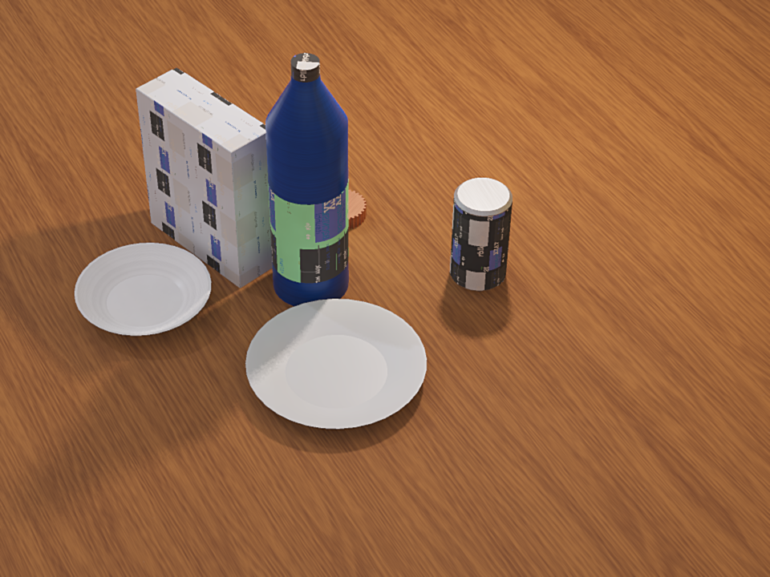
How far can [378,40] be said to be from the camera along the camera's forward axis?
2200 millimetres

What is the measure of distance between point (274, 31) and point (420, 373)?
708mm

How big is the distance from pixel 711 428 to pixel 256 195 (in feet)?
1.833

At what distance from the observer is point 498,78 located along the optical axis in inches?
84.16

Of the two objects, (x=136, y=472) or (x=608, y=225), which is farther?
(x=608, y=225)

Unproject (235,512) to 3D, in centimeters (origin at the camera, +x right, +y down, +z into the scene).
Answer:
(-15.0, 22.5, 158.5)

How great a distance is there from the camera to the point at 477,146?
2027 mm

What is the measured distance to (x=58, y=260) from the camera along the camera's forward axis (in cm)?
185.8

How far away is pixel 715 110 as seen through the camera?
82.26 inches

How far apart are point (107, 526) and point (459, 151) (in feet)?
2.341

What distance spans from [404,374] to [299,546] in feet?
0.814

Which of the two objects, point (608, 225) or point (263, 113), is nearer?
point (608, 225)

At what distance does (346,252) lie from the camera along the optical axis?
1.783 m

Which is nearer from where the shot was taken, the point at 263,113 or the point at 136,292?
the point at 136,292

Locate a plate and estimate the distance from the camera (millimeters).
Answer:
[336, 363], 1734 millimeters

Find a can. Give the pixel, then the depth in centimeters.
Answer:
(480, 234), 176.3 centimeters

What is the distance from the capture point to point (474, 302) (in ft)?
5.951

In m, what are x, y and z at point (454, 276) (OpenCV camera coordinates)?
(0.080, -0.013, 1.829)

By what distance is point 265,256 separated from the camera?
6.005ft
